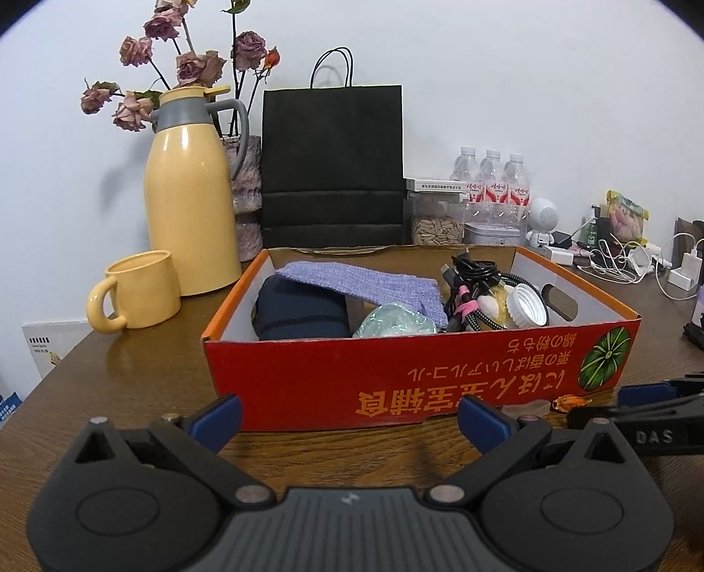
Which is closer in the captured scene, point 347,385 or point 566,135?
point 347,385

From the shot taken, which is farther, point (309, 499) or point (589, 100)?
point (589, 100)

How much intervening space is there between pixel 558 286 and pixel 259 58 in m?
0.53

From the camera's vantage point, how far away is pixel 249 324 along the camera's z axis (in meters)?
0.25

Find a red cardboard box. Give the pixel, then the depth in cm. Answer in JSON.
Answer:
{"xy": [422, 381], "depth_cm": 18.7}

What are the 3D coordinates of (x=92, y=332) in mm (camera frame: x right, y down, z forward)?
(-342, 51, 334)

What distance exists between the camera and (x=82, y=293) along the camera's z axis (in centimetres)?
69.3

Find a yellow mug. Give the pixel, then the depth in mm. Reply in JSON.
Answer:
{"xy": [137, 292], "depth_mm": 330}

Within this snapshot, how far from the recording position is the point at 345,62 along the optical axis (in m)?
0.58

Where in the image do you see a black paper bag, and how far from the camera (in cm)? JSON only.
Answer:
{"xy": [333, 167], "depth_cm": 55.9}

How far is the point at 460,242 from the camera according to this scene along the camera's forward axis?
0.61 m

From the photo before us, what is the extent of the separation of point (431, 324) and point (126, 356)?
0.30 m

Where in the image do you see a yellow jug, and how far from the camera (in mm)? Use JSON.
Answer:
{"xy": [191, 194], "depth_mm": 401}

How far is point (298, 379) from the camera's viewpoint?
0.587ft

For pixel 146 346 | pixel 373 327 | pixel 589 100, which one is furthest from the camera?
pixel 589 100

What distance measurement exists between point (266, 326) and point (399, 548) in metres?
0.21

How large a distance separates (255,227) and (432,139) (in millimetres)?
410

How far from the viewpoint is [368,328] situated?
220mm

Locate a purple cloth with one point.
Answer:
[364, 283]

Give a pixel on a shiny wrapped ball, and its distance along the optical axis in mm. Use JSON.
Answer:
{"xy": [395, 321], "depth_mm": 222}

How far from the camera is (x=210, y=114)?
1.362 ft

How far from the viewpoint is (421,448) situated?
183 millimetres

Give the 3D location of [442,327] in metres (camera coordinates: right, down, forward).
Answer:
(0.071, 0.032, 0.254)
